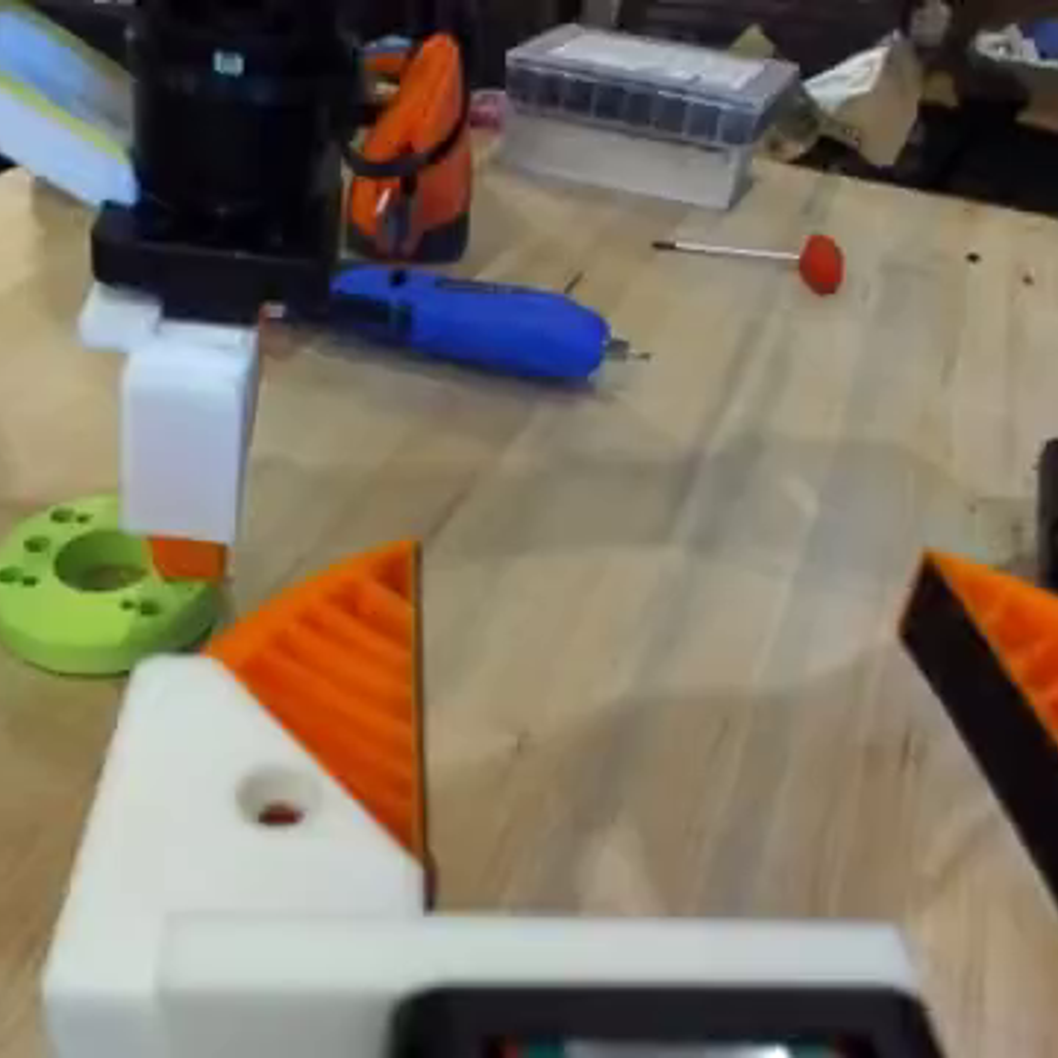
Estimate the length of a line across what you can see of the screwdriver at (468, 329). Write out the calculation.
Physical size ≈ 4.4 cm
Edges: (462, 366), (476, 282)
Apparent size = √((476 − 462)² + (366 − 282)²) = 85 px
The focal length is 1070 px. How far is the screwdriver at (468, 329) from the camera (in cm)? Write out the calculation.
Distance from the camera = focal length × physical size / apparent size = 1070 × 4.4 / 85 = 55.4 cm
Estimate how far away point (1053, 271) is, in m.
0.75
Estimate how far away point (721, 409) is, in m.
0.57
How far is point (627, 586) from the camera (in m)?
0.45
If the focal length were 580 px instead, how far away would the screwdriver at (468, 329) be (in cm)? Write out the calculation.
Distance from the camera = focal length × physical size / apparent size = 580 × 4.4 / 85 = 30.0 cm
